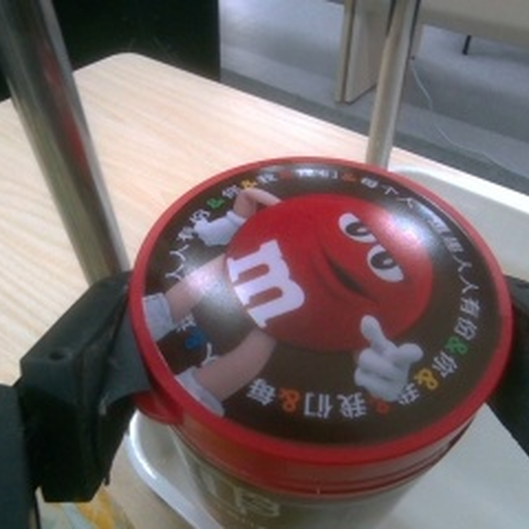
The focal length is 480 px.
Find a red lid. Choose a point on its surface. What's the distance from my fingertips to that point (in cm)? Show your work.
Where the fingertips would meet: pixel (301, 292), depth ≈ 11.2 cm
Red lid: pixel (320, 305), depth ≈ 7.8 cm
Ahead = object depth − fingertip depth = 7.8 − 11.2 = -3.4 cm
Right of the fingertips ≈ 0.0 cm
Down from the fingertips ≈ 0.0 cm
Straight-line distance = √(ahead² + right² + down²) = √((-3.4)² + 0.0² + 0.0²) = 3.4 cm
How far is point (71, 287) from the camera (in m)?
0.303
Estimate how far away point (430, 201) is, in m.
0.096
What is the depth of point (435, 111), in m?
1.704
